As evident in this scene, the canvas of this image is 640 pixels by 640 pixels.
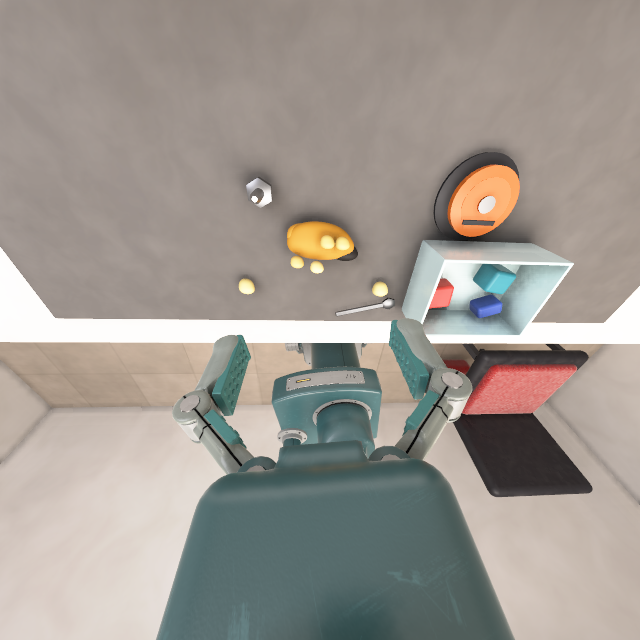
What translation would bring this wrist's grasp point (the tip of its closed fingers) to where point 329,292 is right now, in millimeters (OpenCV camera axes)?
(21, -68, 397)

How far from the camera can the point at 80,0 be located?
271mm

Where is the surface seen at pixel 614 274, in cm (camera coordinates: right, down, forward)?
(63.7, -9.8, 52.4)

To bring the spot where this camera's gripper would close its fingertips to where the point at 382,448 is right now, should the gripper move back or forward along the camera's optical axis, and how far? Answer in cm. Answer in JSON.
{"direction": "back", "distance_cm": 5.2}

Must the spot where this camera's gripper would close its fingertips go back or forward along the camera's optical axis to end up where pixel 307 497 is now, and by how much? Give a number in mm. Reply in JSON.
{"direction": "back", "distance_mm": 70}

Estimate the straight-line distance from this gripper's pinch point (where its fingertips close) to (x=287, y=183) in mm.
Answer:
357

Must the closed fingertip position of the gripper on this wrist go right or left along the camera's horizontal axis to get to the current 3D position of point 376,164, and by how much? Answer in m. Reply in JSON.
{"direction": "right", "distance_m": 0.089}

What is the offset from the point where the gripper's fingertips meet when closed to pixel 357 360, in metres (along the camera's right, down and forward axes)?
(0.127, 0.127, 0.695)

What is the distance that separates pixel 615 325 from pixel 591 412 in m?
1.92

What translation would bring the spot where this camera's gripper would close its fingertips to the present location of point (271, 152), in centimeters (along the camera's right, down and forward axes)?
(-7.2, -26.0, 24.4)

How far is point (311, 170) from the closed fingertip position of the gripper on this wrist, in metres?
0.36

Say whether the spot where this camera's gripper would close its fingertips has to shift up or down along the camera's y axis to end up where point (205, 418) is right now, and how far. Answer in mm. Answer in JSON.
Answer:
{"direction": "down", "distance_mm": 24}

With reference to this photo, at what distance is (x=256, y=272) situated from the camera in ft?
1.58

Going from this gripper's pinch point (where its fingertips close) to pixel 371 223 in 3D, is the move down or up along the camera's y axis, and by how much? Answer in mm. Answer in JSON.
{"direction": "up", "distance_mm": 182}

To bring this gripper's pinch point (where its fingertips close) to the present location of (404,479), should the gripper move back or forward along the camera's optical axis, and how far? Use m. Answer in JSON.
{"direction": "back", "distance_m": 0.069}

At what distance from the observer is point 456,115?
0.35 metres

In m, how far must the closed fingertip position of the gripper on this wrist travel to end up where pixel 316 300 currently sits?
0.41

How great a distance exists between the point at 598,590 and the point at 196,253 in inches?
95.64

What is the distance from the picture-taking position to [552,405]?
84.70 inches

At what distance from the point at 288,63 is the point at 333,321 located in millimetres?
436
